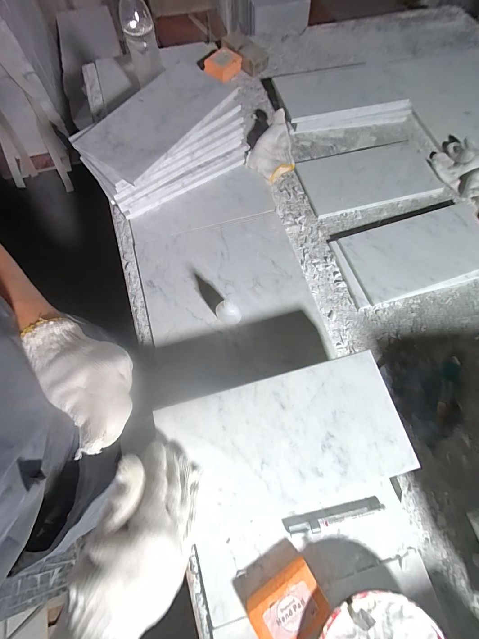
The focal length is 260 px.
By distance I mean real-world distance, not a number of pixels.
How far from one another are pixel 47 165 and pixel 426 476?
76.95 inches

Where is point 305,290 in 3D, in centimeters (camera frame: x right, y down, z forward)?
(12.5, -5.4, 50.0)

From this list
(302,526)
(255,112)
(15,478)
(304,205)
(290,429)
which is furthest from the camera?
(255,112)

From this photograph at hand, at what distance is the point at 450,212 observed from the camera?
1.851 feet

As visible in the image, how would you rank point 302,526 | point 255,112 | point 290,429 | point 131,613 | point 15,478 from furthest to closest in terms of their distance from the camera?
point 255,112 → point 302,526 → point 290,429 → point 131,613 → point 15,478

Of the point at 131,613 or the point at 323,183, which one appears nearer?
the point at 131,613

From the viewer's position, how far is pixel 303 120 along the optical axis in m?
0.622

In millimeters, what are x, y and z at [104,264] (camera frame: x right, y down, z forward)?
(-889, -361, 1735)

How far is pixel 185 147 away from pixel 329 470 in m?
0.602

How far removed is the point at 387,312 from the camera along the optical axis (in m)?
0.504

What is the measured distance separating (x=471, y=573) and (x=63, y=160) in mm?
2018

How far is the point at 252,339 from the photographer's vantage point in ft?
1.547

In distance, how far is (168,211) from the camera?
56.3 centimetres

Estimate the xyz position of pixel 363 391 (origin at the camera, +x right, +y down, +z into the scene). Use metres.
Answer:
(0.164, 0.096, 0.350)

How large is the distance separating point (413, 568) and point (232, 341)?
1.376 feet

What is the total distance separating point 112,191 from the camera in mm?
499

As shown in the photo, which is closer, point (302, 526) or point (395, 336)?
point (302, 526)

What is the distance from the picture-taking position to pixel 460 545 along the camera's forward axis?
0.393 meters

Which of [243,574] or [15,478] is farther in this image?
[243,574]

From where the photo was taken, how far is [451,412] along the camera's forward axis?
1.474 feet

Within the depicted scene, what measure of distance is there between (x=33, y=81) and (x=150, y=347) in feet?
4.976

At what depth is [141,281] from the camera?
0.500m

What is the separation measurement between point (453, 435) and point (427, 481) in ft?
0.289
